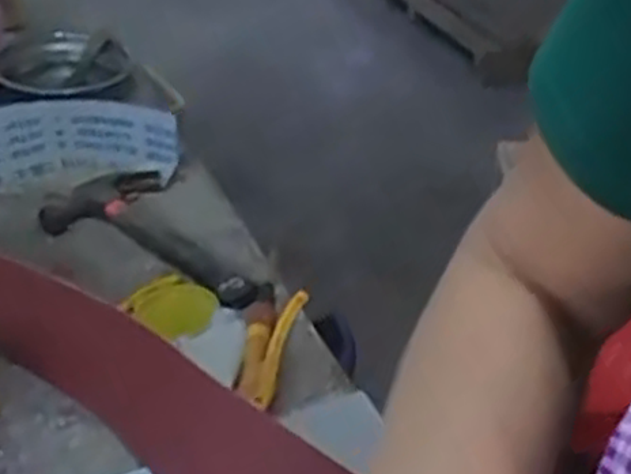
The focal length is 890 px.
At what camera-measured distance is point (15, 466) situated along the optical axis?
2.317 ft

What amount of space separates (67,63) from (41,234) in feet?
1.092

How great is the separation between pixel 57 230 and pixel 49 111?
0.463 feet

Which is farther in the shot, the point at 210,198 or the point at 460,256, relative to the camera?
the point at 210,198

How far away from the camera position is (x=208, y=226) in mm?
970

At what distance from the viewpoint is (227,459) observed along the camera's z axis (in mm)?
714

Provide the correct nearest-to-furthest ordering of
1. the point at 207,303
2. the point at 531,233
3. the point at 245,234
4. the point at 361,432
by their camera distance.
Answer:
the point at 531,233, the point at 361,432, the point at 207,303, the point at 245,234

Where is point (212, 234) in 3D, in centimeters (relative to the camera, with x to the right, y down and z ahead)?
(-11.0, -0.2, 95.8)

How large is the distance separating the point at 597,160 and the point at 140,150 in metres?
0.744

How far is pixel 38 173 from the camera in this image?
102.4 cm

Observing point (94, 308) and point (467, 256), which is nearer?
point (467, 256)

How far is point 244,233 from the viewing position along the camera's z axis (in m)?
0.968

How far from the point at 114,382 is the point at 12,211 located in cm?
28.7

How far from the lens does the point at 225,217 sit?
0.995m

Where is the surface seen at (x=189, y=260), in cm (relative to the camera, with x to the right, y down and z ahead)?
(-12.4, 2.4, 88.2)

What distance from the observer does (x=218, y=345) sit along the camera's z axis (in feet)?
2.630

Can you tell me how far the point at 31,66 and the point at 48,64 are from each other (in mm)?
21

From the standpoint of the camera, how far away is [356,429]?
0.714 m

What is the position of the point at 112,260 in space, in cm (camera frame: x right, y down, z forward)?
(-20.6, 2.4, 90.9)

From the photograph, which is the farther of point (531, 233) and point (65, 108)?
point (65, 108)

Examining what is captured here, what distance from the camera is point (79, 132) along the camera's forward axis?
3.297 ft

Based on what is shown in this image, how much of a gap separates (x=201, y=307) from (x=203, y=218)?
0.176 metres

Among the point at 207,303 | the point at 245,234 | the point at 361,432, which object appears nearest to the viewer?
the point at 361,432
